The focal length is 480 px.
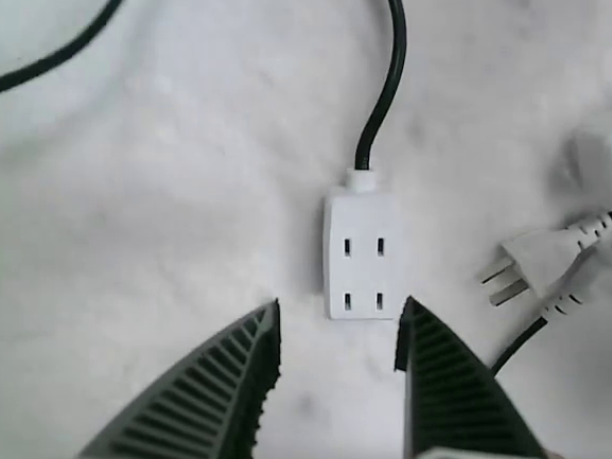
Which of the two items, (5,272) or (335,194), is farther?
(5,272)

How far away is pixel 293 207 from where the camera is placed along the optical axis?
185 mm

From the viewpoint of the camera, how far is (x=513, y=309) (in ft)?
0.658

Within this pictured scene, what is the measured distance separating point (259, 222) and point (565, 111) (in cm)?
11.8

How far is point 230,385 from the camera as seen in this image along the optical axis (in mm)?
96

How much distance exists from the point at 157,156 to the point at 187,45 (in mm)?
41

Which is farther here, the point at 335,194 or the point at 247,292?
the point at 247,292

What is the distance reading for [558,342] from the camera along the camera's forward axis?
20.7 centimetres

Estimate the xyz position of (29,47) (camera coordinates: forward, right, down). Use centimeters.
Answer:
(16.2, -9.3, -6.1)

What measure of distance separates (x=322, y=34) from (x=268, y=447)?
0.189 m

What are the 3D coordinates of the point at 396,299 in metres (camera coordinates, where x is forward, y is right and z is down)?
(0.178, 0.034, 0.026)

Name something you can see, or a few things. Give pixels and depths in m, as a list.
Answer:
- loose white two-prong plug (532, 266): 0.180 m
- white outlet socket (362, 252): 0.172 m

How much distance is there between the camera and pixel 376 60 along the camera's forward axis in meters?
0.162

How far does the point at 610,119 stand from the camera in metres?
0.160

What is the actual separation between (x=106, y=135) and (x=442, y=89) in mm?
121

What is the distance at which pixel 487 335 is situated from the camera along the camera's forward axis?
8.12 inches

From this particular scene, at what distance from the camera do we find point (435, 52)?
0.160 metres

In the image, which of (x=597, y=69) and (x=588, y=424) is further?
(x=588, y=424)
